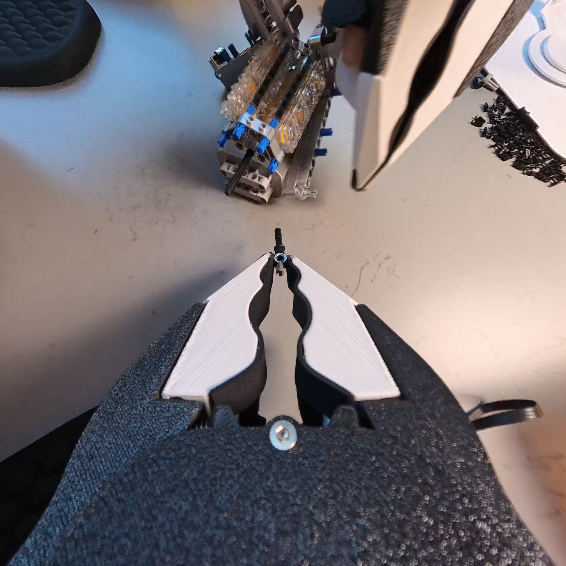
Of the grey brick assembly at pixel (269, 122) and the white tray at pixel (545, 46), which one is farther from the camera?
the white tray

Work out how far the black loop strap at pixel (505, 413) is from the camera's viewpoint.
4.9in

Checking: how far is the table at pixel (122, 245) from my camera right now?
7.6in

From where this photo was taken, how far away is the black axle at pixel (239, 174)?
6.4in

How much distance separates the camera from the small black pin at pixel (278, 242)?
5.9in

From the camera's viewpoint, is point (248, 124) closer in than point (31, 87)?
yes

